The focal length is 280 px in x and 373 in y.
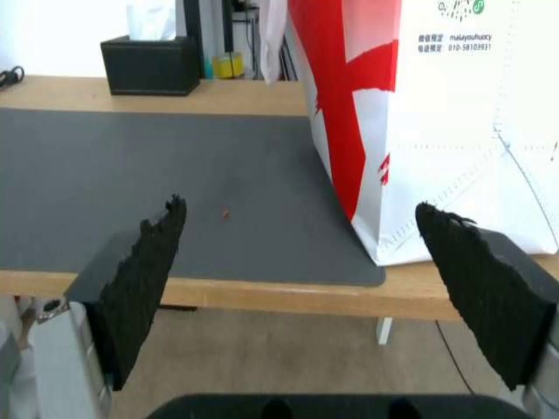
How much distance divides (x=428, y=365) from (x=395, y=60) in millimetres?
1264

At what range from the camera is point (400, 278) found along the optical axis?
30.5 cm

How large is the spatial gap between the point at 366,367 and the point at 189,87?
1.068 m

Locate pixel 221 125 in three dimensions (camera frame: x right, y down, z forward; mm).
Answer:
(-121, -132, 592)

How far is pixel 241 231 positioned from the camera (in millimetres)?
365

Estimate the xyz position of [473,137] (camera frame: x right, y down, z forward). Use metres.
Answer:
(0.178, -0.050, 0.255)

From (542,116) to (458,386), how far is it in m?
1.170

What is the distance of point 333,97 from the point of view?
0.968 ft

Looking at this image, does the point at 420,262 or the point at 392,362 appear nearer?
the point at 420,262

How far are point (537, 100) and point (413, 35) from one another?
123mm

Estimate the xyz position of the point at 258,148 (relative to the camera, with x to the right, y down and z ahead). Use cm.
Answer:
(-3.8, -8.7, 52.6)

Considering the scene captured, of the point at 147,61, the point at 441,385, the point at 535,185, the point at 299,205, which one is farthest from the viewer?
the point at 441,385

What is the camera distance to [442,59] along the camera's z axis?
0.753 feet

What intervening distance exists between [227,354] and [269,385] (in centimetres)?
22.6

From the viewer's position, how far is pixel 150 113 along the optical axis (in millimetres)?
634

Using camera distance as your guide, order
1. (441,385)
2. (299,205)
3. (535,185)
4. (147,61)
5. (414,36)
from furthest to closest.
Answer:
1. (441,385)
2. (147,61)
3. (299,205)
4. (535,185)
5. (414,36)

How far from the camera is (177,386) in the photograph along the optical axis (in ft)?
3.742

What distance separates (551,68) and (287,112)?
474mm

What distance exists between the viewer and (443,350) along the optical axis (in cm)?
124.8

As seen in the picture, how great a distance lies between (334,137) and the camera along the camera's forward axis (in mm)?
314

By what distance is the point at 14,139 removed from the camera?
53.7cm

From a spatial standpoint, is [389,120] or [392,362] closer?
[389,120]
